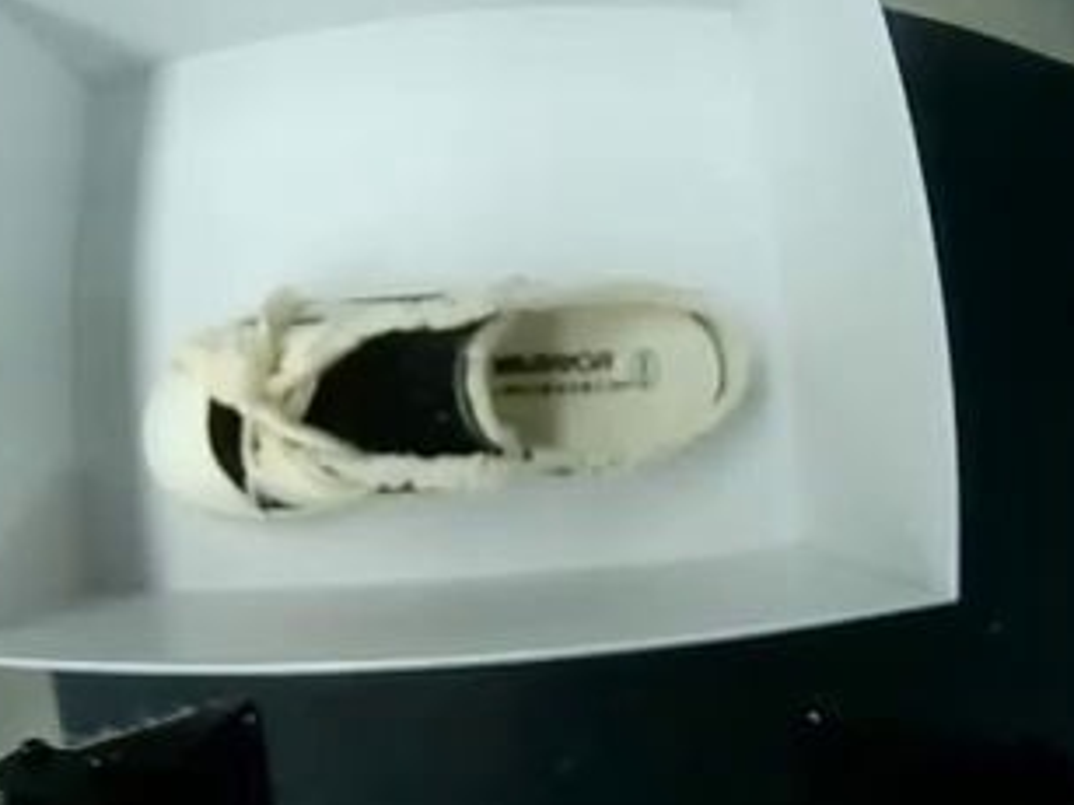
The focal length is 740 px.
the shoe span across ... 66 mm.
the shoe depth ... 284 mm.
